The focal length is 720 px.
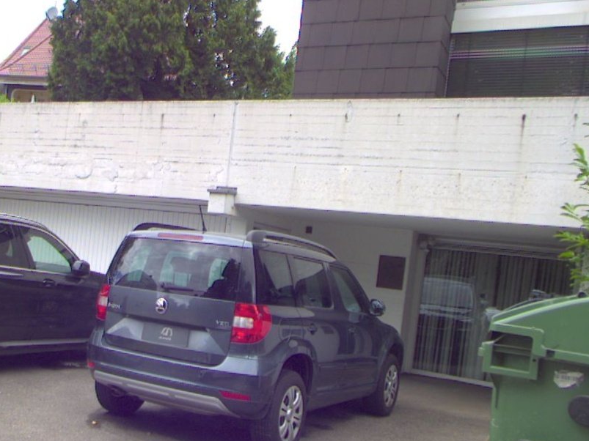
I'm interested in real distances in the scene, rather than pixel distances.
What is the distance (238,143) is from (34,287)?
350 centimetres

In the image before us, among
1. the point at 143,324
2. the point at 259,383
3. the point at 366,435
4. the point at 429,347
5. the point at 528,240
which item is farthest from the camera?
the point at 429,347

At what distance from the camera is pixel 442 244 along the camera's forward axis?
1152 cm

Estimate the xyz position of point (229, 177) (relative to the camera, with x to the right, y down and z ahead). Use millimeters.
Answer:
(-868, -550, 9675)

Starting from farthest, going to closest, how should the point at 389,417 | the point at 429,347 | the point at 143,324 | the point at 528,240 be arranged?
the point at 429,347, the point at 528,240, the point at 389,417, the point at 143,324

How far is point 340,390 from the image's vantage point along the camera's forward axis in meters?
6.63

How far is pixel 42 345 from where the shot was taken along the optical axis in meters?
7.50

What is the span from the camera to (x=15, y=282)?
7060 millimetres

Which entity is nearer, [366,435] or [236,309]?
[236,309]

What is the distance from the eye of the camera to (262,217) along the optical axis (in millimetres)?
10562

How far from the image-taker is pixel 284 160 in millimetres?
9425

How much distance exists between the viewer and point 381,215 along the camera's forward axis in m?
8.95

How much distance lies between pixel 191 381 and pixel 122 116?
238 inches

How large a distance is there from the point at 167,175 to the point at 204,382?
5.30 meters

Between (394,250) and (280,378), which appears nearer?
(280,378)

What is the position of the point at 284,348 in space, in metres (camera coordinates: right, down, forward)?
(-0.07, 0.93, 5.48)

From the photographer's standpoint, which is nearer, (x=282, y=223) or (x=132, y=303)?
(x=132, y=303)

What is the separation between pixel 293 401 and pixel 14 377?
10.9 feet

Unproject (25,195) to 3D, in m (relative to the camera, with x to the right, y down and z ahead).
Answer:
(-4.48, -0.43, 11.62)

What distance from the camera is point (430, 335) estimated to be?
14.1 meters

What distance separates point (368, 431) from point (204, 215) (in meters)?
4.43

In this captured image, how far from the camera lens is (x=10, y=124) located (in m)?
11.1

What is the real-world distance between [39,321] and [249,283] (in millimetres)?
3294
